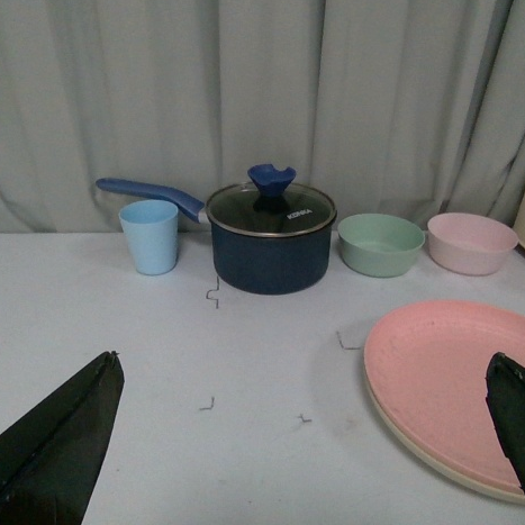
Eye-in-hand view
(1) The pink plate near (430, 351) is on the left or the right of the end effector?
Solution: right
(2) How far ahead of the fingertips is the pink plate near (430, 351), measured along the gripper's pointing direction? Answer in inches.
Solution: 10.9
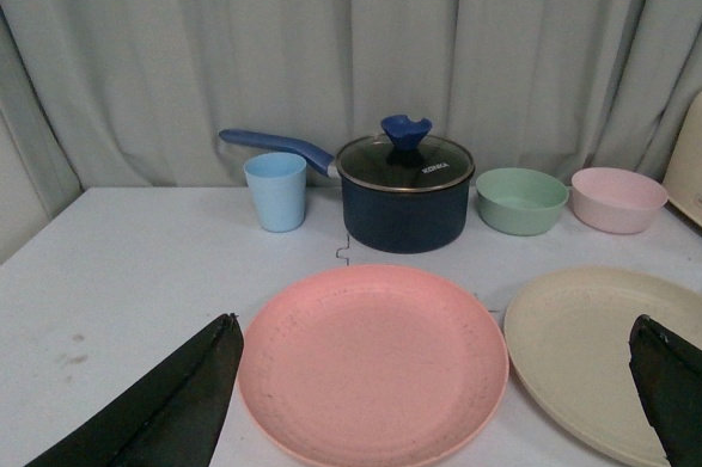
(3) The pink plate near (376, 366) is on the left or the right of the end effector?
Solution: left
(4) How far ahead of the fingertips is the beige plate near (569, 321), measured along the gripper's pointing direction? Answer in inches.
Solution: 10.6
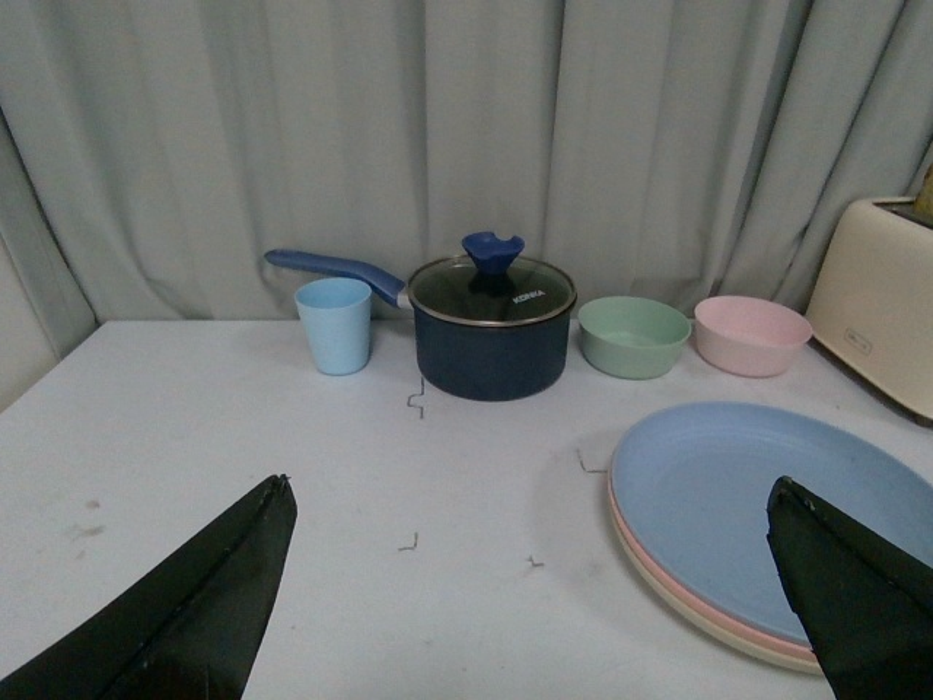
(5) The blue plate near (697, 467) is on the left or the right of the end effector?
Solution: right
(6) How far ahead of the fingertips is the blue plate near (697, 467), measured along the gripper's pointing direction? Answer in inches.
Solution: 11.2
